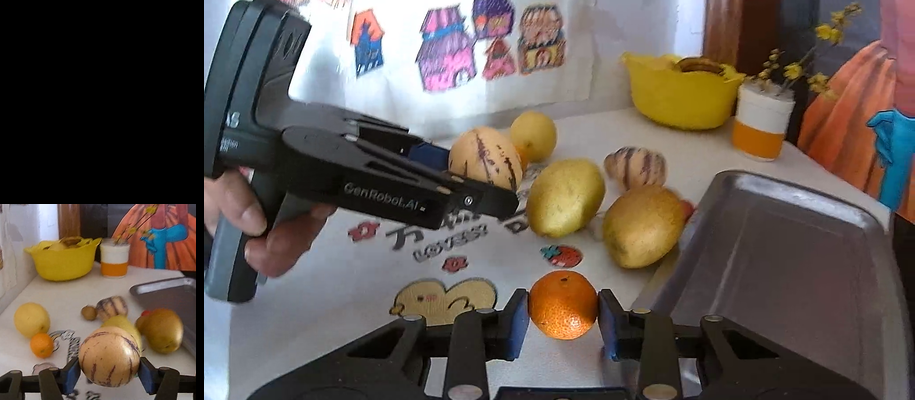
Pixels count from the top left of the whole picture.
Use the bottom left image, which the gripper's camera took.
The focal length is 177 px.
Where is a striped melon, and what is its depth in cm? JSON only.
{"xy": [109, 357], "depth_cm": 12.2}
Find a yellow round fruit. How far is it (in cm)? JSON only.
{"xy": [31, 319], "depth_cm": 23.1}
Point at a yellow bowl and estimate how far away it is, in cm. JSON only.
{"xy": [63, 261], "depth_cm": 40.1}
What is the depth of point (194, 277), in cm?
89.8
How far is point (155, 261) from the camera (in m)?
0.833
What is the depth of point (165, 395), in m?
0.070
